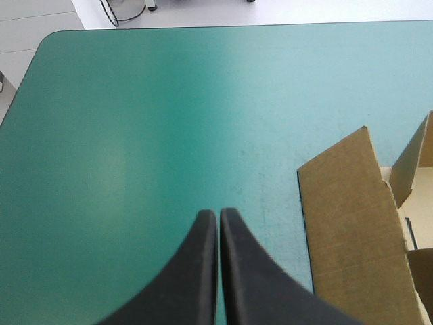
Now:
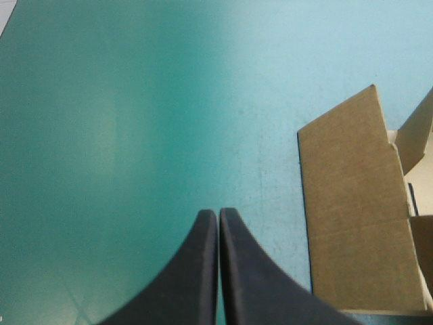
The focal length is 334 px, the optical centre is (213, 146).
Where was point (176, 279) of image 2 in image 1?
on the gripper
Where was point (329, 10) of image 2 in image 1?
[322, 55]
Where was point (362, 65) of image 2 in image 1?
[355, 105]
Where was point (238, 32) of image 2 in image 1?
[238, 77]
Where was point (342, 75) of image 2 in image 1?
[337, 115]
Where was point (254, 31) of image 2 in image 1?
[252, 76]
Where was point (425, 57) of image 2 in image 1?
[414, 96]
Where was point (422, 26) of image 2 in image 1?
[409, 67]
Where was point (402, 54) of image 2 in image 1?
[392, 94]
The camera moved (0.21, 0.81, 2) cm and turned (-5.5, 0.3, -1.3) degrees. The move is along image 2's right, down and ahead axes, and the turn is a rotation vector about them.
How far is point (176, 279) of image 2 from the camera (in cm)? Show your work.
In image 1: it moves with the camera, so can't triangulate
Depth ≈ 7.5 cm
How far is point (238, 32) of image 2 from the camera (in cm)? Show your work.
In image 1: (238, 77)
Lens distortion: small
Corrected for the turn = (238, 77) rotated by (5.5, -0.3, 1.3) degrees = (239, 43)
Parallax in y = 43 − 32 = 11 px
Pixels from centre = 43 − 146 = -103 px
Depth = (focal length × move down − pixels from centre × move ahead) ÷ parallax = (334 × 0.81 − (-103) × 2) ÷ 11 = (270.54 − (-206)) ÷ 11 = 476.54 ÷ 11 = 43.3 cm
